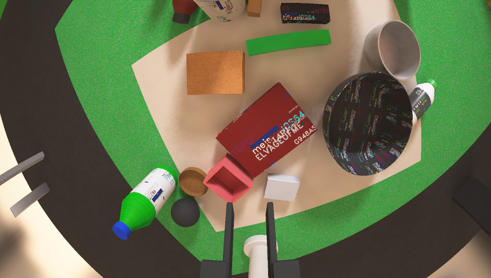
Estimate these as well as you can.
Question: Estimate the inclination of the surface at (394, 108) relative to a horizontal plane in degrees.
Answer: 68

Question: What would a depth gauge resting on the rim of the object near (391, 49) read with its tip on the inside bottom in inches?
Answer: 2.1

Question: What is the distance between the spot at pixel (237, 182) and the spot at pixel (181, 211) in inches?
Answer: 5.3

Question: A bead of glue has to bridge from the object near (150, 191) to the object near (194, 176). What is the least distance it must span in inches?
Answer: 0.3

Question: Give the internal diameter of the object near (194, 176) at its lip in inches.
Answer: 2.6

